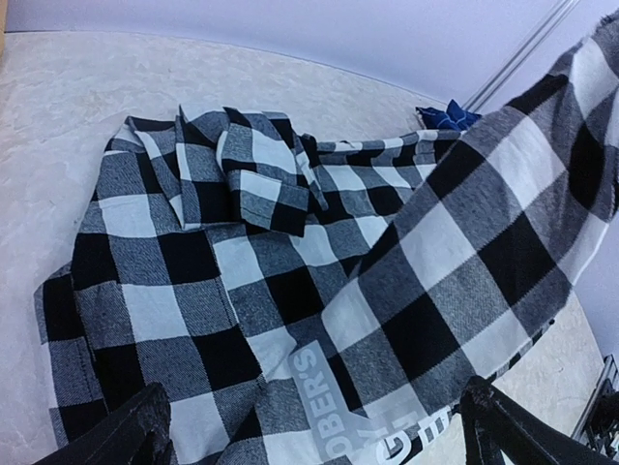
What's the depth to pixel <475, 15> (cm)? 54.9
Can you tell me whether pixel <67, 282> or pixel <557, 397> is closer to the camera? pixel <67, 282>
Let me know the depth of pixel <447, 123>. Measure in cm. 52.7
If you measured straight from pixel <447, 123> to pixel <67, 282> with a ruler, what would you get (cm)? 56.3
Need depth of pixel <427, 89> from the camera. Measure in cm. 72.0
What distance separates pixel <200, 257> from the camera (cm)? 24.6
I want to know how far pixel <235, 263> is from the camera. Measure in cm. 26.0
Estimate how far pixel <475, 15> lies from pixel <235, 263> in the physical scene. Measure in cm. 68.3
